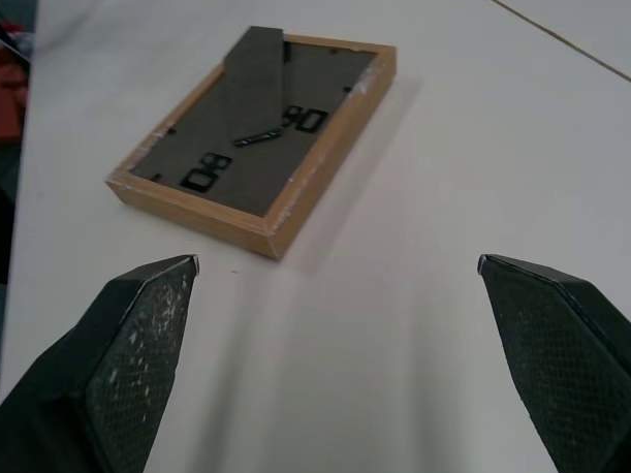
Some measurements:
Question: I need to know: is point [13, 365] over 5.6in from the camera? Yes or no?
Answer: yes

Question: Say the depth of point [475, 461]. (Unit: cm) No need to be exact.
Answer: The depth is 13cm.

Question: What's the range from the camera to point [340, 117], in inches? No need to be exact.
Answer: It's about 9in away.

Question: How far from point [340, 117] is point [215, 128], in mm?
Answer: About 73mm apart.

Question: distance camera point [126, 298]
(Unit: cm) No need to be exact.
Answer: Close to 7cm.

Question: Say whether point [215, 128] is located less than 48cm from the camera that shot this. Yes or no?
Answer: yes

